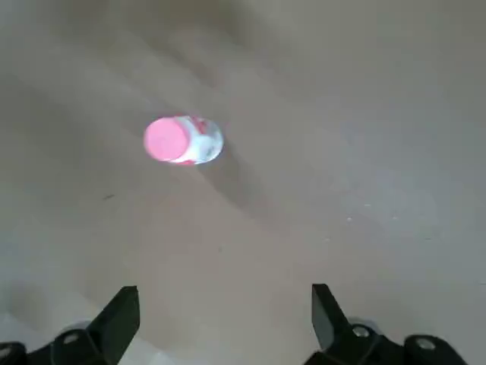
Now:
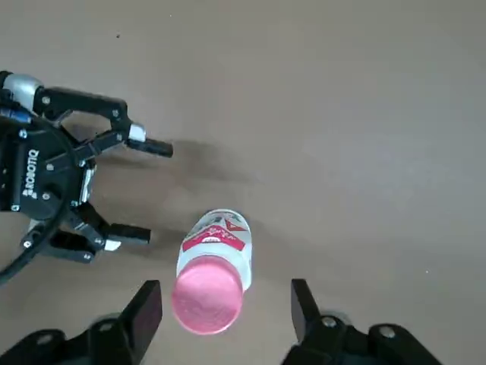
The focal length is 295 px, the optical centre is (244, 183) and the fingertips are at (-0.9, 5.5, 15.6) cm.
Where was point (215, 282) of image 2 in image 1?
[174, 133]
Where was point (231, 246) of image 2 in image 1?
[197, 127]
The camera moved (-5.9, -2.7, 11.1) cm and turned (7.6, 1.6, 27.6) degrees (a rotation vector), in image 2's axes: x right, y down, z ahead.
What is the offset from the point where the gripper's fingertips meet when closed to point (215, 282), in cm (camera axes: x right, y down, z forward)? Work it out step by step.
Same point in image 1: (174, 133)
Lens distortion: small
Corrected for the turn = (174, 133) rotated by (-7.6, -1.6, -27.6) degrees = (160, 211)
Shift in y = 211 - 282 = -71 px
Pixels from centre = 211 - 183 = 28 px
Depth = (focal length × move down - pixels from centre × move ahead) / shift = (295 × (-2.7) - 28 × 11.1) / (-71) = (-796.5 - 310.8) / (-71) = -1107.3 / (-71) = 15.6 cm
Right of the camera = (x - centre x) × depth / focal length = (215 - 244) × 15.6 / 295 = -1.5 cm
Down from the camera = (y - centre y) × depth / focal length = (282 - 183) × 15.6 / 295 = 5.2 cm
Offset = (right, down, depth) - fingertips = (-1.5, 5.2, 15.6) - (-0.9, 5.5, 15.6) = (-0.6, -0.3, 0.0) cm
If I closed now, would that point be between the fingertips? yes
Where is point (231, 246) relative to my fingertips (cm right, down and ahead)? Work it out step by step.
Same point in image 1: (197, 127)
Lens distortion: small
Corrected for the turn = (197, 127) rotated by (-7.6, -1.6, -27.6) degrees = (178, 195)
Shift in x = 178 - 231 = -53 px
Pixels from centre = 178 - 244 = -66 px
Depth = (focal length × move right - pixels from centre × move ahead) / shift = (295 × (-5.9) - (-66) × 11.1) / (-53) = (-1740.5 - (-732.6)) / (-53) = -1007.9 / (-53) = 19.0 cm
Right of the camera = (x - centre x) × depth / focal length = (231 - 244) × 19.0 / 295 = -0.8 cm
Down from the camera = (y - centre y) × depth / focal length = (246 - 183) × 19.0 / 295 = 4.1 cm
Offset = (right, down, depth) - fingertips = (-0.8, 4.1, 19.0) - (-0.9, 5.5, 15.6) = (0.1, -1.4, 3.4) cm
If I closed now, would that point be between the fingertips? no
